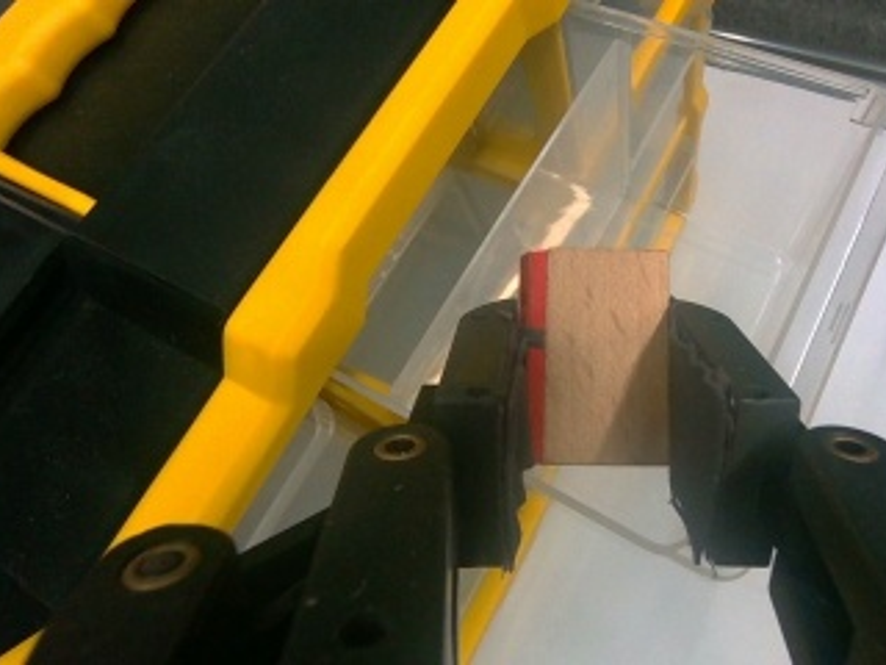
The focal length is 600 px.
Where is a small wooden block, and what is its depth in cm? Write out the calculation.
Location: (604, 292)
Edge pixels: (604, 464), (608, 251)
Apparent size = sqrt((608 - 604)**2 + (464 - 251)**2) = 213 px
Physical size ~ 3.1 cm
Depth = focal length * physical size / apparent size = 600 * 3.1 / 213 = 8.7 cm
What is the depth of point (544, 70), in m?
0.20
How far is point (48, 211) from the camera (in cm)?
13.8
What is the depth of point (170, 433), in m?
0.12
